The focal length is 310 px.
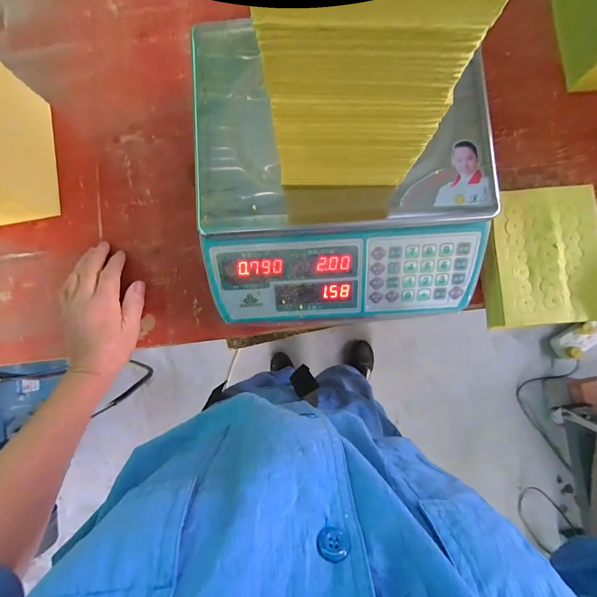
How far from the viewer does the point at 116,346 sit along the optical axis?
1.210 feet

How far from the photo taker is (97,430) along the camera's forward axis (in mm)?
1142

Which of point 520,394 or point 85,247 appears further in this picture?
point 520,394

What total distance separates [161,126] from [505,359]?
133.6 cm

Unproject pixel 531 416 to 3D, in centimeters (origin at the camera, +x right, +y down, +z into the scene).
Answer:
(89.5, 45.2, 118.9)

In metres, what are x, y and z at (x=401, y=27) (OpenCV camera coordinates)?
(0.052, -0.135, 0.155)

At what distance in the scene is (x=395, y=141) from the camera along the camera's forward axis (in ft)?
0.79

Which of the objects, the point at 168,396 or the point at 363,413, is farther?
the point at 168,396

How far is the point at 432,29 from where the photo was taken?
154 millimetres

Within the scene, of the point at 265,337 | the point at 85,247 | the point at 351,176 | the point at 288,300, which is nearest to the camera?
the point at 351,176

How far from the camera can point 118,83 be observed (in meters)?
0.43

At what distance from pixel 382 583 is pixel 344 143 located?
277 millimetres

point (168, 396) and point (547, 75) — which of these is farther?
point (168, 396)

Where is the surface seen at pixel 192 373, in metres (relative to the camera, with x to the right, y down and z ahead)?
(-0.421, 0.296, 1.228)

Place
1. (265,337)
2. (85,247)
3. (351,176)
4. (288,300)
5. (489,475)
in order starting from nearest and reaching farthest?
1. (351,176)
2. (288,300)
3. (85,247)
4. (265,337)
5. (489,475)

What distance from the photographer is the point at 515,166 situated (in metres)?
0.41

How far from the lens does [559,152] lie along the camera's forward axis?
404 mm

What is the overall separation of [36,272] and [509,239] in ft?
1.97

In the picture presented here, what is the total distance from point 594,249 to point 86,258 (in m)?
0.61

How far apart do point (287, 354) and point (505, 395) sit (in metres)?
0.85

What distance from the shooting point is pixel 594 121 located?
0.41 metres

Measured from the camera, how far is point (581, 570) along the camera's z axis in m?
0.26

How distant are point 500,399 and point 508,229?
106.8 centimetres
